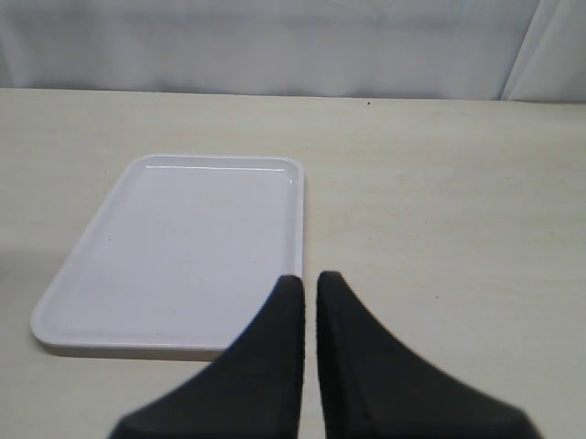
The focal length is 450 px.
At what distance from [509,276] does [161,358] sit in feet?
0.966

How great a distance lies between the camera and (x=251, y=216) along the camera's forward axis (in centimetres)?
45.3

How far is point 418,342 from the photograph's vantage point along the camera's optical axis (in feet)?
1.106

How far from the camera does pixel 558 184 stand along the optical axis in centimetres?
51.6

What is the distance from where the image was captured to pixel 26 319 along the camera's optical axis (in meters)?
0.347

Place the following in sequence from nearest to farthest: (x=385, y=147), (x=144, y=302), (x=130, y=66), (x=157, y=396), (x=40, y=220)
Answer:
1. (x=157, y=396)
2. (x=144, y=302)
3. (x=40, y=220)
4. (x=385, y=147)
5. (x=130, y=66)

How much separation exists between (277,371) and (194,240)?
14.34 inches

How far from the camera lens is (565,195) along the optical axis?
0.498 m

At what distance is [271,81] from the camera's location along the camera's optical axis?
699 mm

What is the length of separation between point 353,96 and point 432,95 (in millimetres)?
121

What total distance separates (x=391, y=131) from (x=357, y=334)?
561 millimetres

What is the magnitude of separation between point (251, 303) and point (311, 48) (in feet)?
1.426

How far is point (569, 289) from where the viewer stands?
38.3cm

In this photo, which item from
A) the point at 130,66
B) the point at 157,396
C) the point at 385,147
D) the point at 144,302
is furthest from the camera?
the point at 130,66

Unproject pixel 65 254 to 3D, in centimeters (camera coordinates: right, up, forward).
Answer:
(-20.2, -4.8, 40.6)

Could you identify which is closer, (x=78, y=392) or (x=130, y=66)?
(x=78, y=392)

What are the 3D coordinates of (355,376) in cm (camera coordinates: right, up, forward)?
(0.9, -2.6, 6.7)

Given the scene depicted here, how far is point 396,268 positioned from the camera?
40.0cm

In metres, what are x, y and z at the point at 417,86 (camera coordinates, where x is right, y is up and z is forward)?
(0.192, 0.177, 0.695)

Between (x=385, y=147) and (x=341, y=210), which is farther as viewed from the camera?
(x=385, y=147)

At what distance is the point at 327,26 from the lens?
2.108ft

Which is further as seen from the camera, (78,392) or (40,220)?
(40,220)

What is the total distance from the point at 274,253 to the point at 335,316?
322 mm
